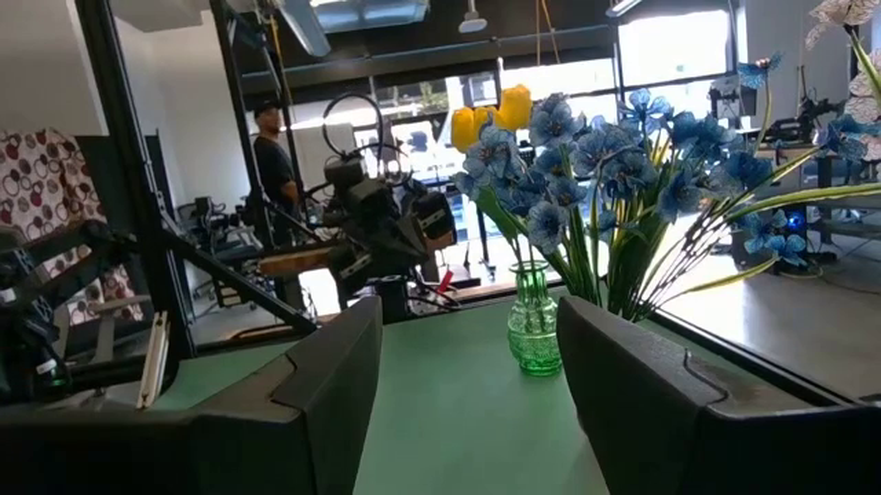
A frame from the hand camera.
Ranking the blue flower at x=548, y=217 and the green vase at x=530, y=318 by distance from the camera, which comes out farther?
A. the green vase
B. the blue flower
A.
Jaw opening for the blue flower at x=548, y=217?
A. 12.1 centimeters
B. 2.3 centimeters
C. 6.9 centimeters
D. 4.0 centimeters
B.
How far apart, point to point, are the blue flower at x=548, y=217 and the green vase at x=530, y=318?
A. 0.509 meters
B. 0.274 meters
B.
